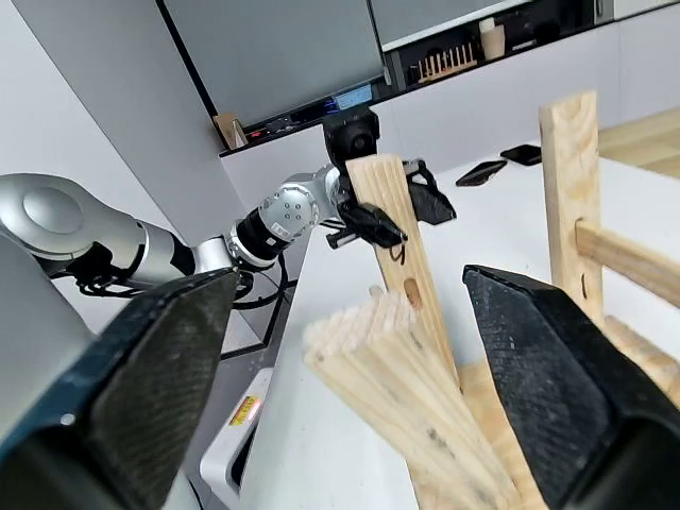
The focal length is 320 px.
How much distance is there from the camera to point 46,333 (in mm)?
240

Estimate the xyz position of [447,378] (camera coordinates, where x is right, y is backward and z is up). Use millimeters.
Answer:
(46, -146, -51)

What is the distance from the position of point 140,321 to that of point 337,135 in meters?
0.227

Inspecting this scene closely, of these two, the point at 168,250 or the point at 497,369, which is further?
the point at 168,250

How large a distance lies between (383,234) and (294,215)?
0.458 feet

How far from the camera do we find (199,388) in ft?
0.244

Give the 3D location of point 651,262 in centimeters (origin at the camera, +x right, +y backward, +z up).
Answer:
(17.7, -18.6, 0.1)

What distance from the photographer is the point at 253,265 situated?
0.397m

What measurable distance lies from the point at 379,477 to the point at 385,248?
0.666 feet

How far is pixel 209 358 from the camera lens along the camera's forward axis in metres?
0.080

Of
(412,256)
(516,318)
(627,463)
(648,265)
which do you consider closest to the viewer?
(627,463)

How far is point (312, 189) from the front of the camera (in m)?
0.341

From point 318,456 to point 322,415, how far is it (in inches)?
1.76

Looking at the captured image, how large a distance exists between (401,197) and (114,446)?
0.783 feet

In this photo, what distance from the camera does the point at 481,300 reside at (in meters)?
0.091

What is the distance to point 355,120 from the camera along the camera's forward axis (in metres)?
0.254

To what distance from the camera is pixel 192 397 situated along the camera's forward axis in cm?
7.2

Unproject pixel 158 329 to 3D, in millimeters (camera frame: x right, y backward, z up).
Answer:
(-36, -61, -12)

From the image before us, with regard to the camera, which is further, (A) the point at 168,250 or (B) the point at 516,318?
(A) the point at 168,250

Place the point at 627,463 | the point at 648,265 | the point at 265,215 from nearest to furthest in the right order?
the point at 627,463, the point at 648,265, the point at 265,215

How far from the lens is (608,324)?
1.055 feet

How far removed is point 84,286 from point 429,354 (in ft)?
1.104

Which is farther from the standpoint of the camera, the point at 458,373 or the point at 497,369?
the point at 458,373
